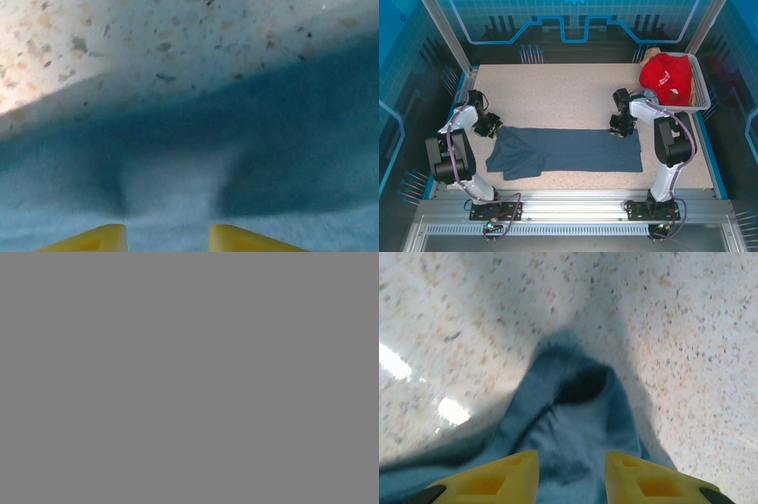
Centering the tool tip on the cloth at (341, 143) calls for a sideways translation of 0.040m to the right.
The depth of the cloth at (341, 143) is 0.091m.
